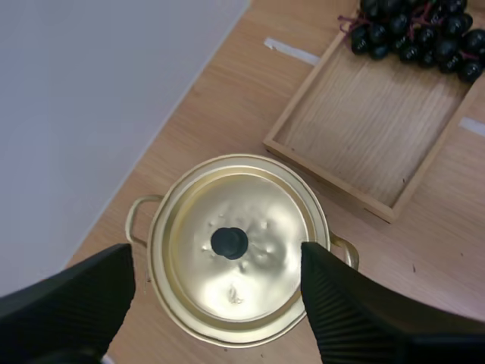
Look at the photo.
Against the wooden tray at column 366, row 124, is the black knob positioned right or left in this shot?
Answer: left
vertically in the picture, does the wooden tray at column 366, row 124 go down or up to reach the black knob?
Answer: down
which way does the wooden tray at column 366, row 124 need to move to get to the lid? left or right?
Answer: left
Estimate the width of the black knob: is it above 0.021m? Write 1 for yes and 0 for no.
Answer: 1
